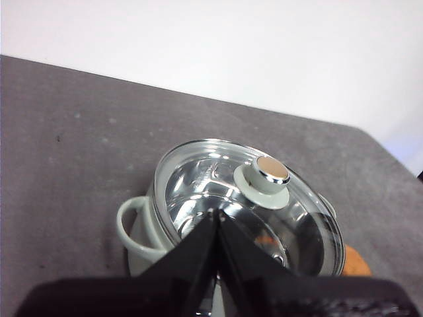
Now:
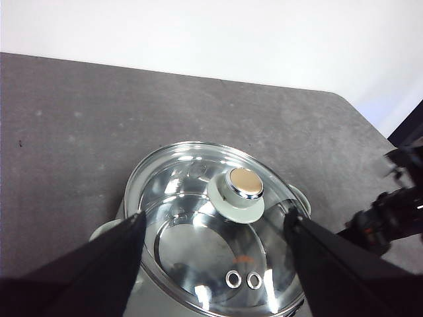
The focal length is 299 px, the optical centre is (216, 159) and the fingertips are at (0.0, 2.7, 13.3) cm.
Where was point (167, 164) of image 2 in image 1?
[195, 158]
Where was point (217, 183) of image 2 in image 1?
[243, 171]
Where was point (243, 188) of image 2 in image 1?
[270, 172]
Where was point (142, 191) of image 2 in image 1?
[170, 180]
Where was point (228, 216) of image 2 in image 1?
[253, 199]
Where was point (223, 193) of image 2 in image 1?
[249, 178]
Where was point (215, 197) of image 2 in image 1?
[241, 183]
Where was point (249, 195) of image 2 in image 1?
[275, 180]
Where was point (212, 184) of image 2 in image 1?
[239, 173]
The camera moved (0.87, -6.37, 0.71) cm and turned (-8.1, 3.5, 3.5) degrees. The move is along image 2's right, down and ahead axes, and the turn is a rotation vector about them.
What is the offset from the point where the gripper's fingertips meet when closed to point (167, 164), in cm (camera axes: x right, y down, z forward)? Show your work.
Match in image 1: (195, 158)
Lens distortion: small
Corrected for the turn = (195, 158) rotated by (8.1, -3.5, -3.5) degrees = (175, 117)
Shift in y = 117 − 164 = -47 px
Pixels from centre = 117 − 159 = -42 px
Depth = (focal length × move down − pixels from centre × move ahead) / shift = (299 × (-6.37) − (-42) × 0.71) / (-47) = (-1904.63 − (-29.82)) / (-47) = -1874.81 / (-47) = 39.9 cm
Right of the camera = (x − centre x) × depth / focal length = (167 − 216) × 39.9 / 299 = -6.5 cm
Down from the camera = (y − centre y) × depth / focal length = (164 − 159) × 39.9 / 299 = 0.7 cm
From the fingertips = (right, down, depth) − fingertips = (-6.5, 0.7, 39.9) − (0.0, 2.7, 13.3) = (-6.5, -2.0, 26.6) cm
Between the fingers? no
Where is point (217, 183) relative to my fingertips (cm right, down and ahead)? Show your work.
Match in image 1: (243, 171)
Lens distortion: small
Corrected for the turn = (243, 171) rotated by (8.1, -3.5, -3.5) degrees = (224, 128)
Shift in y = 128 − 183 = -55 px
Pixels from centre = 128 − 159 = -31 px
Depth = (focal length × move down − pixels from centre × move ahead) / shift = (299 × (-6.37) − (-31) × 0.71) / (-55) = (-1904.63 − (-22.01)) / (-55) = -1882.62 / (-55) = 34.2 cm
Right of the camera ≈ 0.1 cm
Down from the camera ≈ 2.9 cm
From the fingertips = (right, down, depth) − fingertips = (0.1, 2.9, 34.2) − (0.0, 2.7, 13.3) = (0.1, 0.2, 20.9) cm
Between the fingers? no
